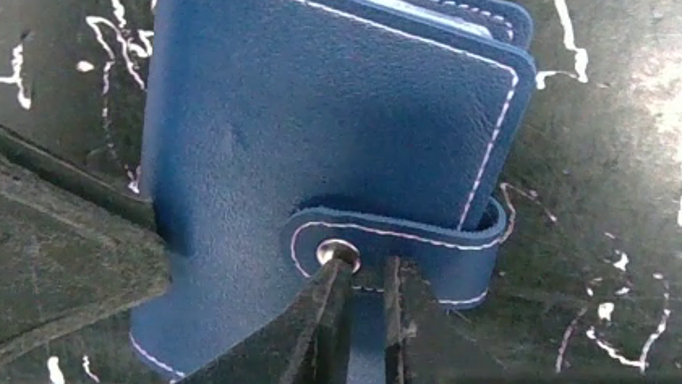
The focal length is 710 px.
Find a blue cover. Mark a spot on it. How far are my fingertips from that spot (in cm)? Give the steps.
Where the fingertips would meet: pixel (364, 273), depth ≈ 14.9 cm
Blue cover: pixel (341, 81), depth ≈ 13.1 cm
Forward = object depth − fingertip depth = 13.1 − 14.9 = -1.8 cm
Right of the fingertips ≈ -0.3 cm
Down from the fingertips ≈ -3.8 cm
Distance = √(forward² + right² + down²) = √((-1.8)² + (-0.3)² + (-3.8)²) = 4.2 cm
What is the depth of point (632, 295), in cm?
16.3
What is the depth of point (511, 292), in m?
0.169
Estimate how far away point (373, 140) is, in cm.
13.5
